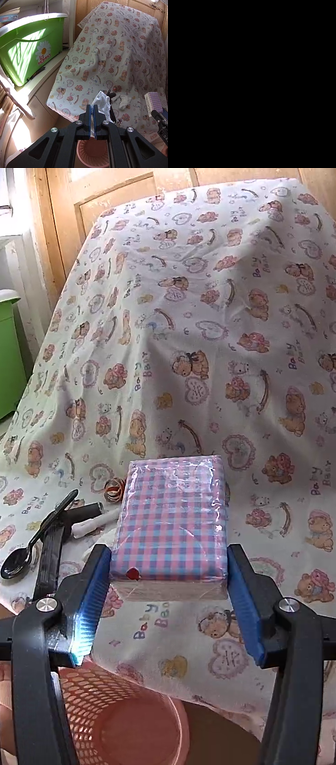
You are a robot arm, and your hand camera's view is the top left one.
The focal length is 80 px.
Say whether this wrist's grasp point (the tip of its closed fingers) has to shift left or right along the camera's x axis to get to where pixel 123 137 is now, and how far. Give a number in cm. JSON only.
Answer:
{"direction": "right", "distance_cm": 2.5}

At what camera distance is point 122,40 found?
0.274 meters

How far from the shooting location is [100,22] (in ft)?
1.045

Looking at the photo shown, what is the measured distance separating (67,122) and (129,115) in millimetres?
517

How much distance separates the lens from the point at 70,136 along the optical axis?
0.055 metres

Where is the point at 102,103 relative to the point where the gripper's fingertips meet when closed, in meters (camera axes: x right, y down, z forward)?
(0.020, -0.004, 0.002)

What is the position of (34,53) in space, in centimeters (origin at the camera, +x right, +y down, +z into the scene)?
(-22.4, -13.4, 28.6)

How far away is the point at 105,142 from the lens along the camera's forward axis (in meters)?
0.478

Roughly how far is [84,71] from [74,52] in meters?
0.131

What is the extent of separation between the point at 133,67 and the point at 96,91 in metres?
0.188

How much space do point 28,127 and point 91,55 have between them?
18.00 inches

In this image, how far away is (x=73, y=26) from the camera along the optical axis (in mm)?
414

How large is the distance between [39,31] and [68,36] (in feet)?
0.942

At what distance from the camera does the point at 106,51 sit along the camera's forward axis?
0.309 m

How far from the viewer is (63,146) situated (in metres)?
0.043

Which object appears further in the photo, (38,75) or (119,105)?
(38,75)

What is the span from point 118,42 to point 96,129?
35.0cm

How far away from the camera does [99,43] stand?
327 mm

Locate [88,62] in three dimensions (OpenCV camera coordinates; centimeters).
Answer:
(1.7, -9.4, 34.1)

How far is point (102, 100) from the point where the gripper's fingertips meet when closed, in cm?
2.2

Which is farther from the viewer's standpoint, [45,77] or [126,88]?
[45,77]

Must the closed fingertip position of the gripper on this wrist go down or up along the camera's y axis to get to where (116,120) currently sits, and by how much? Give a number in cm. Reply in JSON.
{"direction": "down", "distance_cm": 8.2}

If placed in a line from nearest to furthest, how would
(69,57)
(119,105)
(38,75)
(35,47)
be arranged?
(119,105) → (35,47) → (38,75) → (69,57)

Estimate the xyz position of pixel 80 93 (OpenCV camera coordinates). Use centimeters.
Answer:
(-1.3, 3.5, 30.6)

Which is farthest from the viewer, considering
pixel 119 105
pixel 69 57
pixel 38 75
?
pixel 69 57

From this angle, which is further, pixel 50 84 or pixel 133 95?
pixel 50 84

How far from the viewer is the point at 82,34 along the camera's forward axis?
36.2cm
